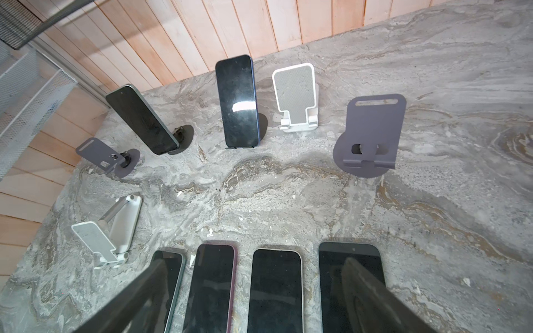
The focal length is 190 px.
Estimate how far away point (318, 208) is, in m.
0.276
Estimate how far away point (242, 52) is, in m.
0.526
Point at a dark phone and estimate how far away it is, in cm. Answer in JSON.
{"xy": [141, 119], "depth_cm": 37.5}
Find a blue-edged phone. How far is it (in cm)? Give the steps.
Pixel: (238, 100)
Edge pixels: (219, 104), (256, 100)
Size in pixels = sqrt((256 - 219)^2 + (104 - 100)^2) = 37 px
Actual size ≈ 7.0 cm
Distance = focal length * actual size / size in pixels = 190 * 7.0 / 37 = 35.9 cm
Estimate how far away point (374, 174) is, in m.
0.269
